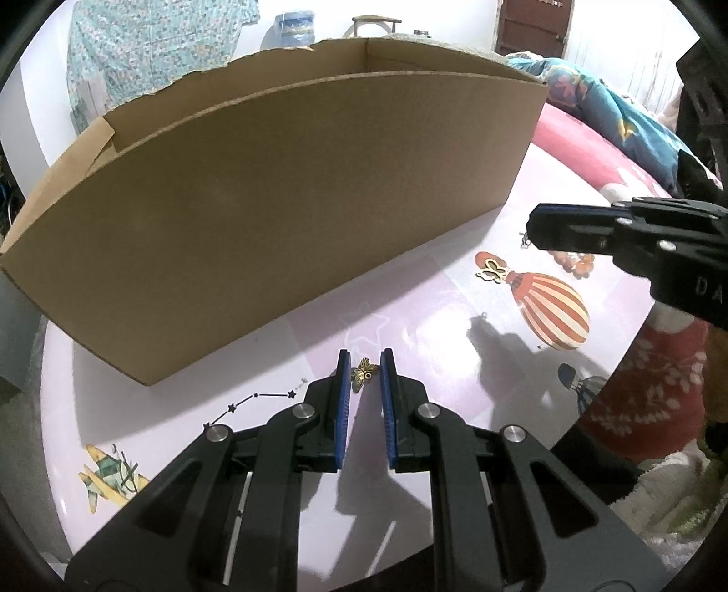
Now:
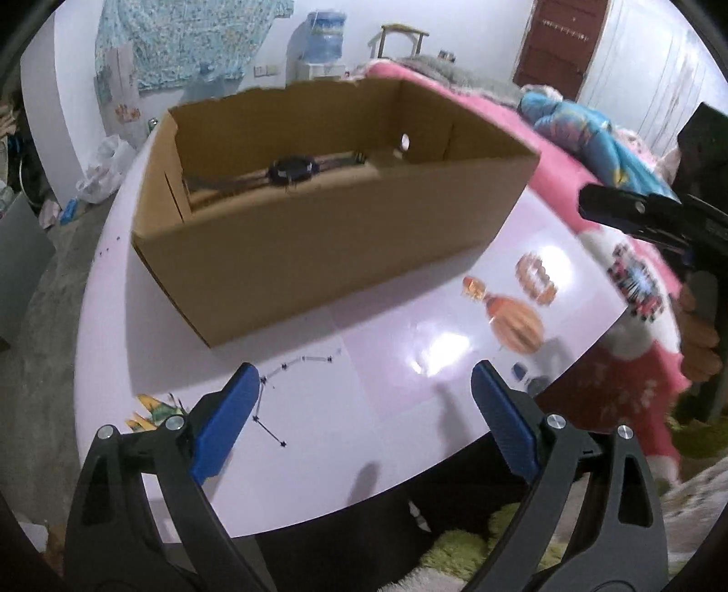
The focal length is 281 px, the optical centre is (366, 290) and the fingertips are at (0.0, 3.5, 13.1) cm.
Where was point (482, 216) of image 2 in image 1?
[488, 167]
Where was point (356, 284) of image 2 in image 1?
[321, 281]
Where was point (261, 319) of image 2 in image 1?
[198, 346]
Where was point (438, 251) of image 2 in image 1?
[436, 223]
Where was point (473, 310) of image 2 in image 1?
[494, 297]
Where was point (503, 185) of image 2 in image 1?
[509, 121]
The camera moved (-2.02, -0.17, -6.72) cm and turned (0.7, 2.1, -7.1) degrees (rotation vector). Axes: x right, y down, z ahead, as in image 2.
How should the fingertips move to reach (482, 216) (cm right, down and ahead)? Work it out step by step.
In image 1: (488, 167)
Lens distortion: too large to triangulate
Estimated depth ≈ 22.4 cm
Right of the camera ≈ 10.2 cm
Down from the camera ≈ -6.4 cm
Offset = (right, down, depth) − fingertips = (10.2, -6.4, 22.4) − (0.0, 3.5, 13.1) = (10.2, -9.9, 9.3) cm
Between the fingers? no
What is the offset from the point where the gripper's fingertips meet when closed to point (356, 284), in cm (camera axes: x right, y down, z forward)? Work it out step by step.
In image 1: (321, 281)
Lens distortion: small
Without the rotation = (321, 281) rotated by (-0.7, -2.1, 7.1) degrees = (312, 278)
Shift in x = 312 − 356 = -44 px
Pixels from centre = 312 − 366 = -54 px
Depth = (focal length × move right − pixels from centre × move ahead) / shift = (281 × (-2.02) − (-54) × (-6.72)) / (-44) = (-567.62 − 362.88) / (-44) = -930.5 / (-44) = 21.1 cm
Right of the camera = (x − centre x) × depth / focal length = (356 − 366) × 21.1 / 281 = -0.8 cm
Down from the camera = (y − centre y) × depth / focal length = (284 − 290) × 21.1 / 281 = -0.5 cm
Offset = (right, down, depth) − fingertips = (-0.8, -0.5, 21.1) − (0.0, 3.5, 13.1) = (-0.8, -4.0, 8.0) cm
Between the fingers? no
